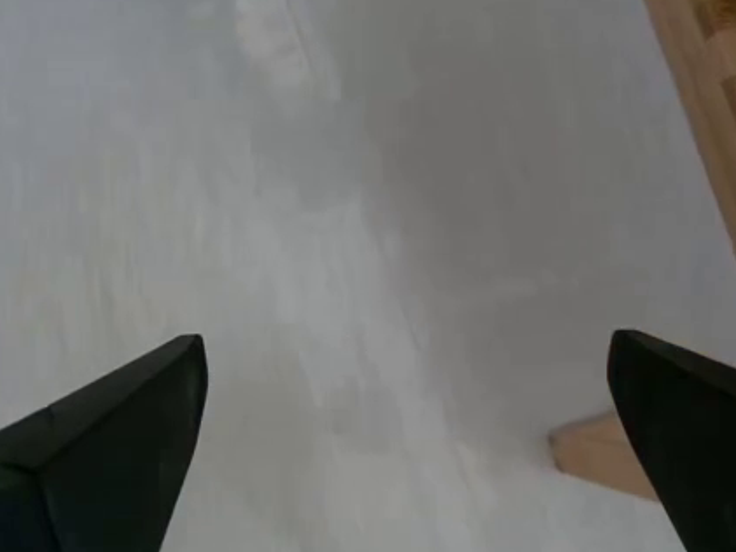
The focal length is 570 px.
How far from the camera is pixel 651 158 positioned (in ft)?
1.10

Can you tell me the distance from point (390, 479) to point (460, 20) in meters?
0.26

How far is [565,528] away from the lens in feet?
0.94

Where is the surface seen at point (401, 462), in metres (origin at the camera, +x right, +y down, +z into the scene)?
(0.016, 0.091, 0.278)

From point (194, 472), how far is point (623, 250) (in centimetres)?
25.5

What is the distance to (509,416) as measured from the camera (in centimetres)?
29.2

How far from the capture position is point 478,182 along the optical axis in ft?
1.03

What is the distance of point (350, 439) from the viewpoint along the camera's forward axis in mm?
276

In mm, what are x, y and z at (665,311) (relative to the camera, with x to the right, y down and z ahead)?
(165, 20, 318)

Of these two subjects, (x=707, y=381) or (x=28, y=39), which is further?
(x=28, y=39)

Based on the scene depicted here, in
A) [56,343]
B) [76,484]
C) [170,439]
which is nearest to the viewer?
[76,484]

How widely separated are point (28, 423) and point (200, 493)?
0.681 feet

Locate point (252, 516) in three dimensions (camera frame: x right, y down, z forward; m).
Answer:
(-0.054, 0.112, 0.262)

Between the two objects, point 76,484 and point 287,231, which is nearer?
point 76,484

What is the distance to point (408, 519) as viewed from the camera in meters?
0.27

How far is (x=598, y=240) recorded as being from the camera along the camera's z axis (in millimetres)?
320

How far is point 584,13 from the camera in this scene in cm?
34.9

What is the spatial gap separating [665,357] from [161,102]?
0.28 meters

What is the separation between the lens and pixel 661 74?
0.35m

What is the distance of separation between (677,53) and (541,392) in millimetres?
184

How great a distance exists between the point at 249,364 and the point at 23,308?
0.11 m

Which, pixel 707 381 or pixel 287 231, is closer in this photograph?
pixel 707 381

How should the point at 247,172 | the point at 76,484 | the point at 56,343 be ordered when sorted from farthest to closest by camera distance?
the point at 247,172 > the point at 56,343 > the point at 76,484
